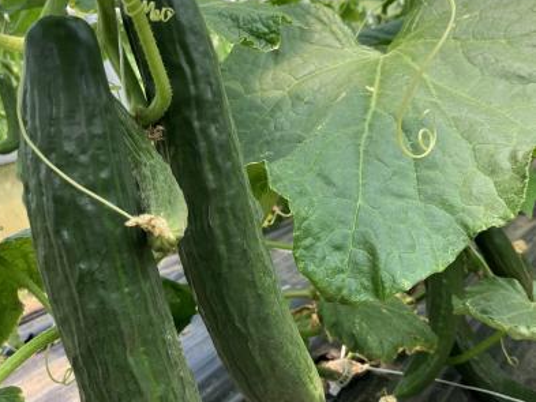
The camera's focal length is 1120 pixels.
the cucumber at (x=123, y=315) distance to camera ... 0.409 m.
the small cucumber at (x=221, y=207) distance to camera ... 0.451 m.
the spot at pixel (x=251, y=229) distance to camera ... 0.459 m.
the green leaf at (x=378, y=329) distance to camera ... 0.604 m.
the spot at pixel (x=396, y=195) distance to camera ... 0.471 m.
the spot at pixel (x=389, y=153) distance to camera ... 0.482 m.
